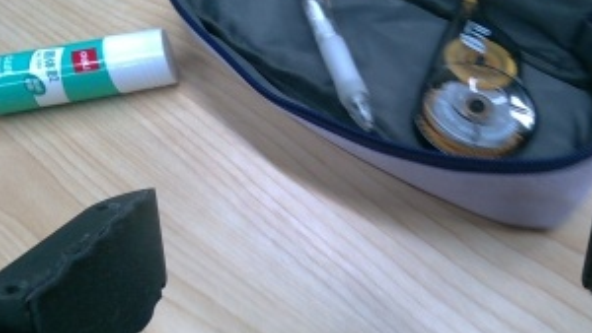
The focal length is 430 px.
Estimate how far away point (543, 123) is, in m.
0.182
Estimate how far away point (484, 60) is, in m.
0.182
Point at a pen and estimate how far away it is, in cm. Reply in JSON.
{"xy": [330, 36], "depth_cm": 19.4}
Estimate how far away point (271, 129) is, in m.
0.192
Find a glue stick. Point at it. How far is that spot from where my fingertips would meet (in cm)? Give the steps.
Where the fingertips would meet: at (370, 208), depth ≈ 11.2 cm
Glue stick: at (52, 73), depth ≈ 18.3 cm
Ahead = object depth − fingertip depth = 18.3 − 11.2 = 7.1 cm
Right of the fingertips ≈ -13.1 cm
Down from the fingertips ≈ -5.3 cm
Distance = √(ahead² + right² + down²) = √(7.1² + (-13.1)² + (-5.3)²) = 15.8 cm
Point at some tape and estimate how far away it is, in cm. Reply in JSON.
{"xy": [478, 103], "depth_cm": 16.9}
